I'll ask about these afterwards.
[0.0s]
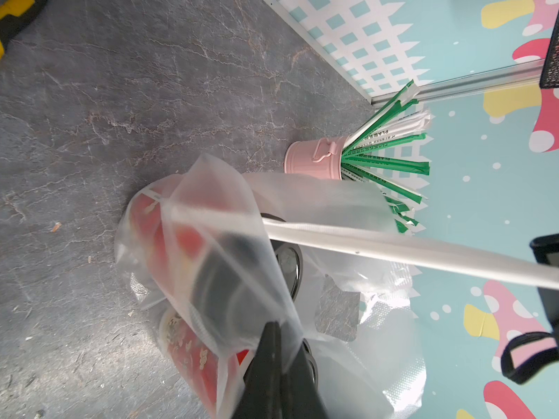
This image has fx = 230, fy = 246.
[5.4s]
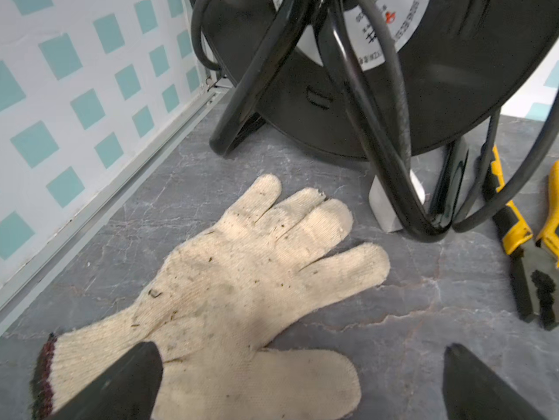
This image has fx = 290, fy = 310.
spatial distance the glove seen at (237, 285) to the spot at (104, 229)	130mm.
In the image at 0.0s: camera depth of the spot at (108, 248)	238mm.
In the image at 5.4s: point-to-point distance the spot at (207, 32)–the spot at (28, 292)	233mm.
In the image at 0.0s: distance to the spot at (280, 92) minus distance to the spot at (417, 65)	-160mm.
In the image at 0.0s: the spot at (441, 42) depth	486mm.
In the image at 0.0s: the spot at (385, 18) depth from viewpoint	439mm.
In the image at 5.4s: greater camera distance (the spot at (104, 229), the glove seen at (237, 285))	The spot at (104, 229).
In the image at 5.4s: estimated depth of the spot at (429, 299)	196mm.
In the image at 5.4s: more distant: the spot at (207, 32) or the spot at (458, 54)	The spot at (207, 32).
